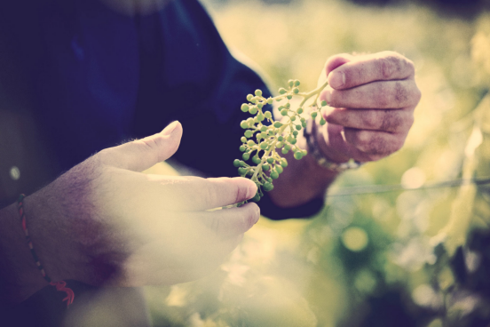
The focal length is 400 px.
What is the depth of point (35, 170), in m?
0.369
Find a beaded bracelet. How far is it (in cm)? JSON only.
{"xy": [36, 259], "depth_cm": 27.1}
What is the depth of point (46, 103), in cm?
37.4
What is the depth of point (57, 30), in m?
0.376
